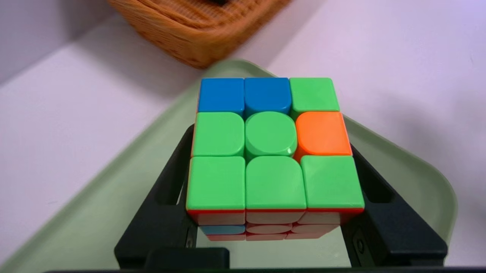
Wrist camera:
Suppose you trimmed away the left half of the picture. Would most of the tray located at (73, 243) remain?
no
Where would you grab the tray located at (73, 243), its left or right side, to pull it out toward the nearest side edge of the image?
left
